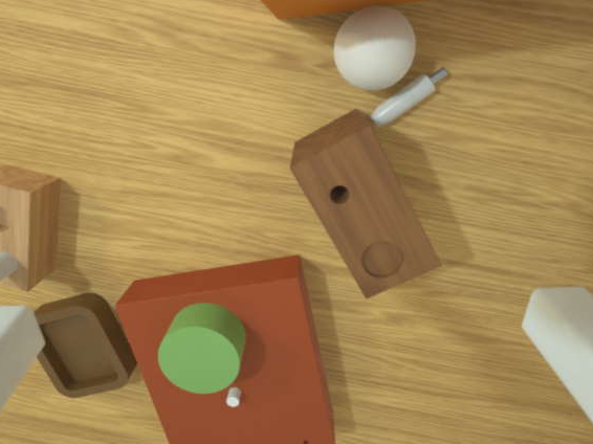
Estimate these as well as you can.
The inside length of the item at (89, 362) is 0.062m.
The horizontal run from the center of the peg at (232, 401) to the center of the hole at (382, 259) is 0.153m.
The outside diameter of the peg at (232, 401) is 0.008m.
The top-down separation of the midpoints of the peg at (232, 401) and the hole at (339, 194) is 0.173m.
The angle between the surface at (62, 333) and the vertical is 90 degrees.
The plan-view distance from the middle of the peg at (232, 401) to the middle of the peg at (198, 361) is 0.051m.
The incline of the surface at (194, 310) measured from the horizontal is 90 degrees.
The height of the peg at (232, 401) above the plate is 0.008m.
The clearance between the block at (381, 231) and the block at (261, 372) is 0.036m.
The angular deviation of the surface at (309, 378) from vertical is 90 degrees.
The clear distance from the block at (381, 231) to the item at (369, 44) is 0.013m.
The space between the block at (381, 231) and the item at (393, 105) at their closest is 0.005m.
